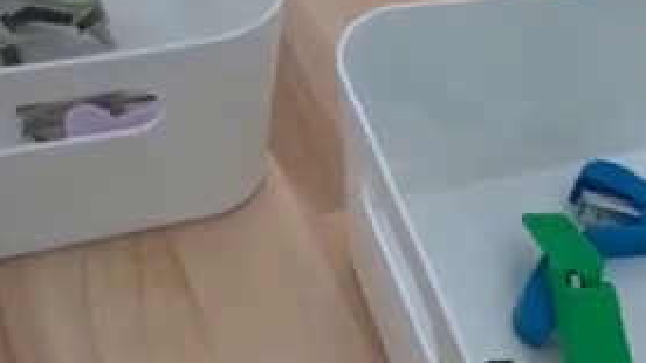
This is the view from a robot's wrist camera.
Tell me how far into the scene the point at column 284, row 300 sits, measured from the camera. 251 mm.
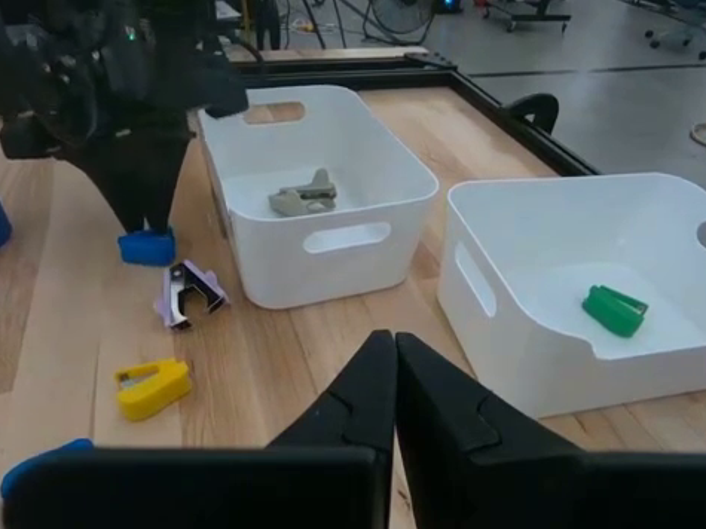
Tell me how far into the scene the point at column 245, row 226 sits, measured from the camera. 283 mm.
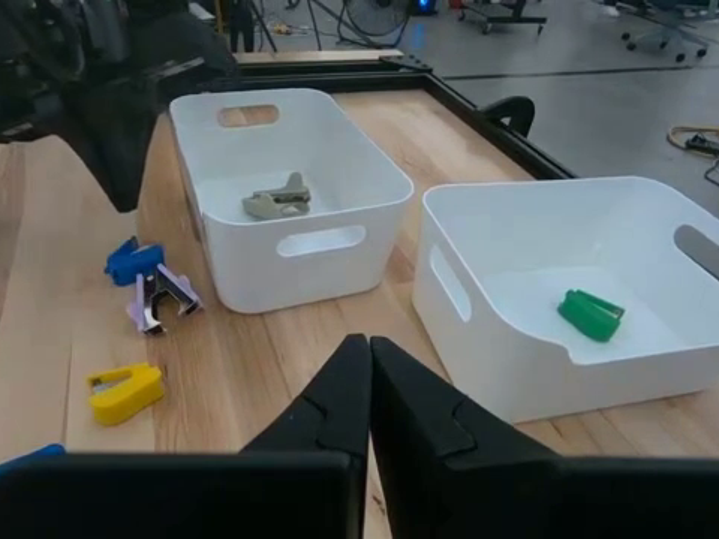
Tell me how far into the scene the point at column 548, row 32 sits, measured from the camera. 4684 mm.
